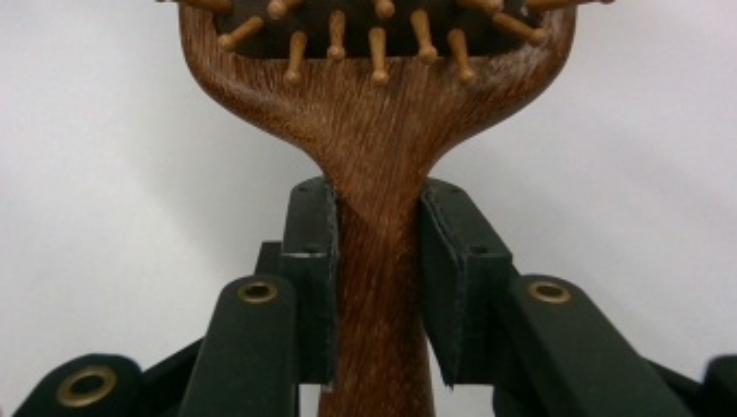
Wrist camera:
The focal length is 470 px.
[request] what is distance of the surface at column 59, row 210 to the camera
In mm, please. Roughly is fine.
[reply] Approx. 174 mm.
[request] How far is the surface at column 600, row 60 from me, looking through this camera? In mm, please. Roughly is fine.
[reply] Approx. 226 mm.
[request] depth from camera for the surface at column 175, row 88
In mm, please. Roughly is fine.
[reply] Approx. 204 mm.
